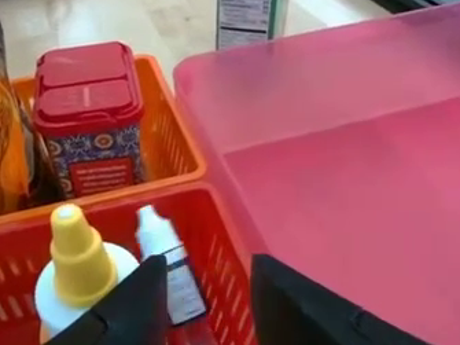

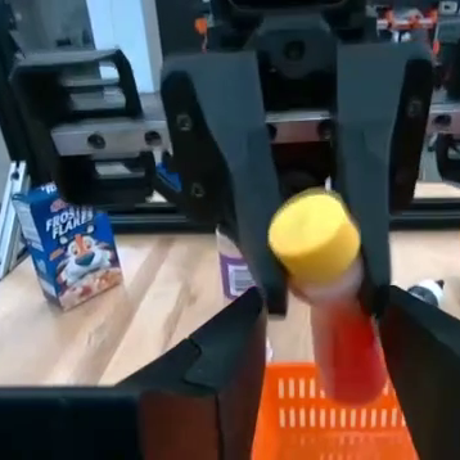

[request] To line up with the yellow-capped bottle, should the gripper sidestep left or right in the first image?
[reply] left
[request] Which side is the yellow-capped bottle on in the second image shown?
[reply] right
